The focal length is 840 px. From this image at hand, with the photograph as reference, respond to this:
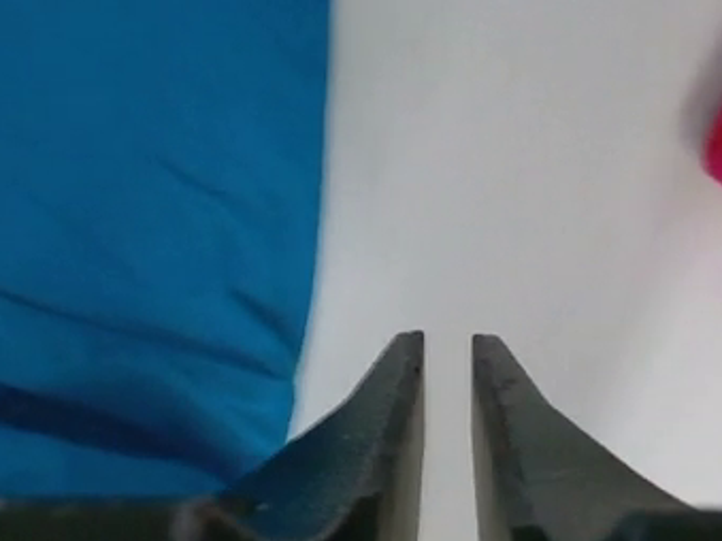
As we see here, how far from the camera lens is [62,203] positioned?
0.200m

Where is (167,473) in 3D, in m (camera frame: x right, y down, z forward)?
(-0.049, 0.053, 0.219)

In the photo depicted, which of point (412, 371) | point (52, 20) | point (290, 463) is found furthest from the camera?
point (52, 20)

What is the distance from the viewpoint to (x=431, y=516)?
0.783 ft

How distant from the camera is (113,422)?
214 millimetres

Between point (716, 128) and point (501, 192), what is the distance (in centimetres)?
6.2

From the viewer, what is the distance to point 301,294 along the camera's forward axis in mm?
216

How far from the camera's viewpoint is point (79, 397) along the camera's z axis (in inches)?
8.31

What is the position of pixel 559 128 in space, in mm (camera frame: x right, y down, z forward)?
(52, -37, 216)

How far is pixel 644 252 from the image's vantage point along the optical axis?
23.0 centimetres

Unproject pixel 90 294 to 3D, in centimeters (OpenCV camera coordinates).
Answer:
(-6.4, 0.6, 20.6)

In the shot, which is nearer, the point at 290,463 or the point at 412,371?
the point at 290,463

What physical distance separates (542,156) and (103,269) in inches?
4.45

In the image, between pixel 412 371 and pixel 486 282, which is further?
pixel 486 282

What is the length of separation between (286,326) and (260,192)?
3.5 cm

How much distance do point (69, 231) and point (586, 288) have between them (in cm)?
13.5

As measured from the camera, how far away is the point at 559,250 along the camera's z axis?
0.225 metres

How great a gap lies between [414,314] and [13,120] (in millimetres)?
105

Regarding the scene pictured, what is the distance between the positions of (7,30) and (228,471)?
0.117 meters

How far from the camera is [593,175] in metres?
0.221

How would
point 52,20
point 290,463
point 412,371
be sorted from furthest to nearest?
point 52,20, point 412,371, point 290,463

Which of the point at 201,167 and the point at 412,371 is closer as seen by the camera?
the point at 412,371

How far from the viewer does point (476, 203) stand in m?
0.218
